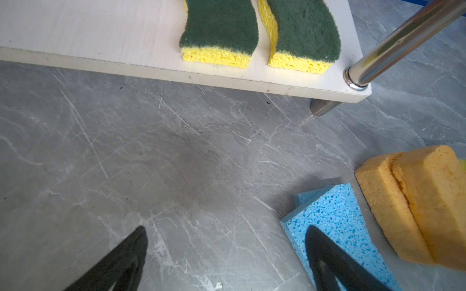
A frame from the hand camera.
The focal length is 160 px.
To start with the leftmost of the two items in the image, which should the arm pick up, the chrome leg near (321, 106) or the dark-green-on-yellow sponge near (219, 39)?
The dark-green-on-yellow sponge.
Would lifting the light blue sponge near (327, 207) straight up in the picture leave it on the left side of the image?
No.
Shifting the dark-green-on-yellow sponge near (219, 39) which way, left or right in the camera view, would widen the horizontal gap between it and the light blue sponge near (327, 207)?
Left.
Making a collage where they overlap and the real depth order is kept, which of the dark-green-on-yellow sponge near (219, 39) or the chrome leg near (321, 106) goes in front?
The dark-green-on-yellow sponge.
